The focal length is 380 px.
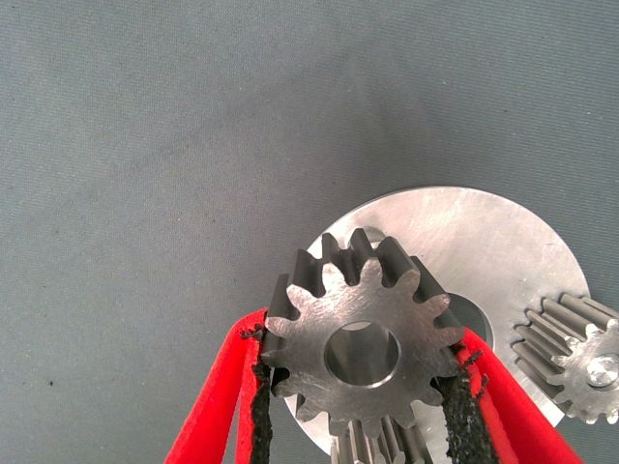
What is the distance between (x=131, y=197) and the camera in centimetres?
15.5

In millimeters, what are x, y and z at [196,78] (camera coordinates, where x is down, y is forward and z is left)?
(-62, 146, 46)

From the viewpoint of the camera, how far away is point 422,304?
7.4 cm

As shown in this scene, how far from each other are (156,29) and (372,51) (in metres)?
0.084

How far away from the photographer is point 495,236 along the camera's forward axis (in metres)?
0.149

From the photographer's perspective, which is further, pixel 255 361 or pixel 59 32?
pixel 59 32

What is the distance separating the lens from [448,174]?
0.508ft

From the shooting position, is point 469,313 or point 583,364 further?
point 469,313

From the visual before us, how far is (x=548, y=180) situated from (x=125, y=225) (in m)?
0.178

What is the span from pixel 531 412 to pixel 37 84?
0.190 meters

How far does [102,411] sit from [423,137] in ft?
0.616

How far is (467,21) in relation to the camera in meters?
0.144

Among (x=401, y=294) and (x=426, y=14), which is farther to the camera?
(x=426, y=14)

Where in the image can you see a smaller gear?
(363,349)

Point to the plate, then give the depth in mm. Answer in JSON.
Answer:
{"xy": [464, 243], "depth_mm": 150}

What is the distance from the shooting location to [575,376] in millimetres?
134

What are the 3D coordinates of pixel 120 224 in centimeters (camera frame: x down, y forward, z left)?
(-0.5, 15.7, 8.2)

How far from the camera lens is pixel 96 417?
17.3cm

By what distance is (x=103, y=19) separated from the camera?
0.467 feet
